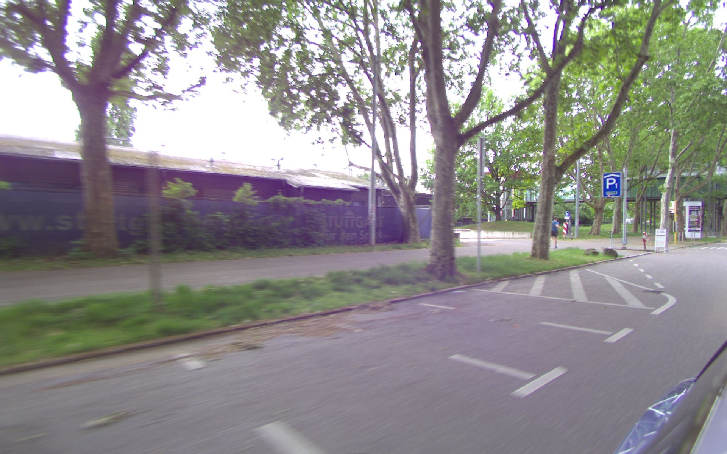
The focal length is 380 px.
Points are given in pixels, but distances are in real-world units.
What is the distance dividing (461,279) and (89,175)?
1104 cm

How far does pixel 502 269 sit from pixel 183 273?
9.42 meters

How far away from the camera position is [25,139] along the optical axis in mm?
17309

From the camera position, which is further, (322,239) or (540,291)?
(322,239)

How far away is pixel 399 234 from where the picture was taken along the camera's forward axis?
21.5 meters

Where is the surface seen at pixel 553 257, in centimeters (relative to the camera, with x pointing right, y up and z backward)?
(778, -133, -1500)

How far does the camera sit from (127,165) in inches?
656

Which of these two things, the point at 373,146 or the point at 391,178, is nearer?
the point at 373,146

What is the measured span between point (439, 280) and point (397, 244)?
8373 millimetres

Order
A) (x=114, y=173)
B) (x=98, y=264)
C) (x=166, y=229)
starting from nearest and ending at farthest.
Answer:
(x=98, y=264) < (x=166, y=229) < (x=114, y=173)

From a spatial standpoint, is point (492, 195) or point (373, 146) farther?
point (492, 195)

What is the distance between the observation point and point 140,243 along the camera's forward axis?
1260cm

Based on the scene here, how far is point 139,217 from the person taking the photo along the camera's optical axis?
13.0 metres

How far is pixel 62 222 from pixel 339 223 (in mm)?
10819

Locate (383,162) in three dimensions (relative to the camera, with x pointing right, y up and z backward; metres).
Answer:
(1.33, 3.09, -19.90)

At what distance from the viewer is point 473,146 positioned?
134ft

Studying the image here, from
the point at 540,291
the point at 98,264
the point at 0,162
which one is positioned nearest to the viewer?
the point at 540,291

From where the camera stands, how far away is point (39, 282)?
808cm

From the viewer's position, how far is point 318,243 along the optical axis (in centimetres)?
1728

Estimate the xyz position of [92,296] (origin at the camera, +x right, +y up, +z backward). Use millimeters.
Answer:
(-4701, -1264, -6651)

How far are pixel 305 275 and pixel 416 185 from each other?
39.3ft

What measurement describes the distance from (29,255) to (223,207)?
6012mm

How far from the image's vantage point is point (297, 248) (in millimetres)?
15911
